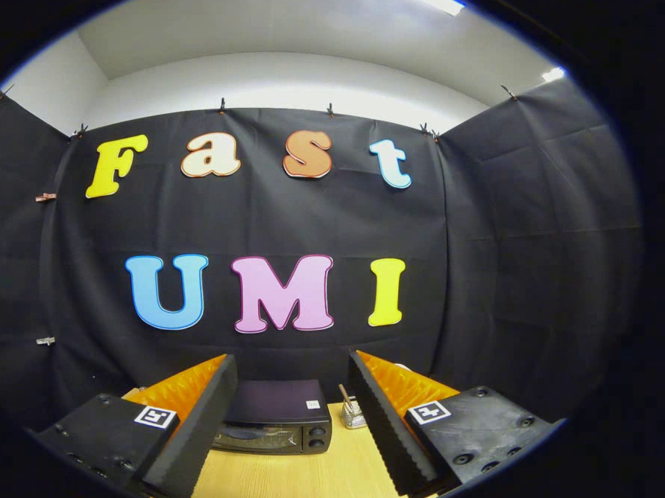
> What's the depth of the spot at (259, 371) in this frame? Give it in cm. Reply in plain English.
The distance from the camera to the spot at (259, 371) is 78.2 centimeters.
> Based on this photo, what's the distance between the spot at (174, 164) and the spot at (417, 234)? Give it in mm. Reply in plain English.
Straight-line distance, the spot at (174, 164) to the spot at (417, 234): 1198 millimeters.
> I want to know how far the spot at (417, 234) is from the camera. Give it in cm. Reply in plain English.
The camera sees the spot at (417, 234) at a depth of 115.4 centimeters.
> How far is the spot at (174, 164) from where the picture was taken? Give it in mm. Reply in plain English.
Looking through the camera, the spot at (174, 164) is about 852 millimeters away.
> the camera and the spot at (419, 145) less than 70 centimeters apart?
no
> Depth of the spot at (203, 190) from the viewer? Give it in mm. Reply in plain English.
The range from the camera to the spot at (203, 190) is 873 millimeters.
